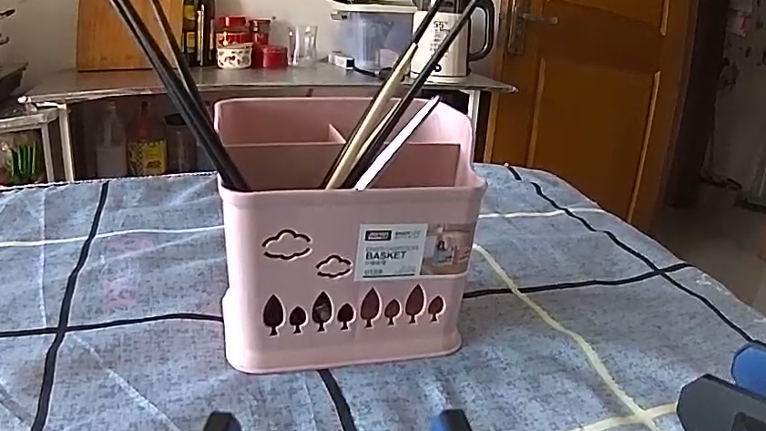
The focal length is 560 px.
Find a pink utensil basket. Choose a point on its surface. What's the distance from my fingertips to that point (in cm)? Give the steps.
Where the fingertips would meet: pixel (331, 428), depth ≈ 13.1 cm
Pink utensil basket: pixel (338, 278), depth ≈ 31.1 cm
Forward = object depth - fingertip depth = 31.1 - 13.1 = 18.0 cm
Right of the fingertips ≈ 0.3 cm
Down from the fingertips ≈ -3.7 cm
Straight-line distance = sqrt(forward^2 + right^2 + down^2) = sqrt(18.0^2 + 0.3^2 + (-3.7)^2) = 18.4 cm
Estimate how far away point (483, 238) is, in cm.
50.0
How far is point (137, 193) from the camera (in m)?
0.57
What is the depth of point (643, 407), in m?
0.29
